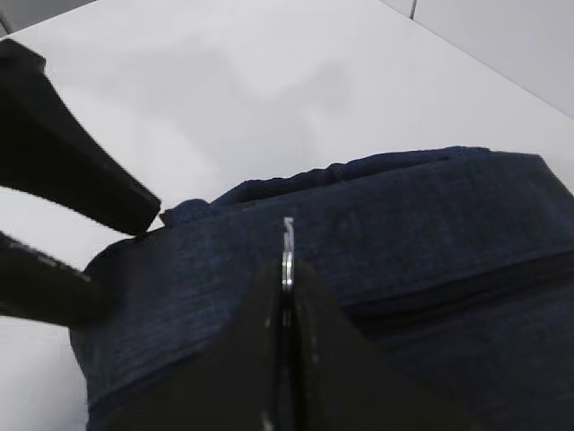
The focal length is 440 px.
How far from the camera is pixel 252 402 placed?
61mm

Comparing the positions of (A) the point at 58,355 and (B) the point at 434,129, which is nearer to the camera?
(A) the point at 58,355

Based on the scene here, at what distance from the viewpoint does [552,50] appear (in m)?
0.427

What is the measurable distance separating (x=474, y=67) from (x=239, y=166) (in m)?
0.293

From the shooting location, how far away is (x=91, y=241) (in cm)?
37.7

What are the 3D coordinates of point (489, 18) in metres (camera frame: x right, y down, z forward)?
(0.210, -0.189, 0.465)

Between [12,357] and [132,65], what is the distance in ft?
1.103

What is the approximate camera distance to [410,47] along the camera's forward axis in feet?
1.728

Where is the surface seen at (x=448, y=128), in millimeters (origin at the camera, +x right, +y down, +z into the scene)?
(162, -71, 449)

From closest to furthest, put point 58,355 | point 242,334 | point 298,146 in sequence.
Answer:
point 242,334 → point 58,355 → point 298,146

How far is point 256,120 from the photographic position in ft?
1.518

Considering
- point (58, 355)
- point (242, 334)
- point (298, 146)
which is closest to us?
point (242, 334)

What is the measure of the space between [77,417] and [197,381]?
11.40 inches

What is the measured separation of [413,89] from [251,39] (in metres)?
0.209

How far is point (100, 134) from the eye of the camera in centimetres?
45.0

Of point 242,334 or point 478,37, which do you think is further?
point 478,37

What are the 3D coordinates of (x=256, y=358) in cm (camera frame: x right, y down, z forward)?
(-0.6, 2.7, 7.4)

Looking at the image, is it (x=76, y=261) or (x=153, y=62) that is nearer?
(x=76, y=261)

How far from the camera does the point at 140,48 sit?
21.29 inches

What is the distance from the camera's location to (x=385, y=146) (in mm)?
439

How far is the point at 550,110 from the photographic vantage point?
45.5 centimetres

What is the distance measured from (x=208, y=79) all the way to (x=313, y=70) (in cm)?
12.1

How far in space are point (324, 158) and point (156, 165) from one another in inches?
6.39
